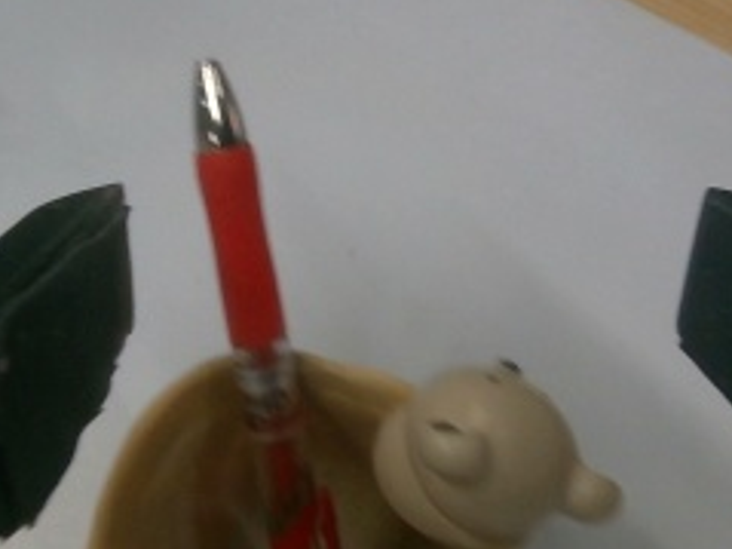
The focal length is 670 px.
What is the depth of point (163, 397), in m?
0.13
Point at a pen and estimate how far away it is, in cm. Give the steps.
Position in the image: (301, 510)
Edge pixels: (224, 316), (281, 304)
Apparent size = sqrt((281 - 224)**2 + (316 - 304)**2) = 58 px
True size ~ 1.1 cm
Depth = focal length * true size / apparent size = 670 * 1.1 / 58 = 12.7 cm
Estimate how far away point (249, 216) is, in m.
0.12
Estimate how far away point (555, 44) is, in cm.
32.4
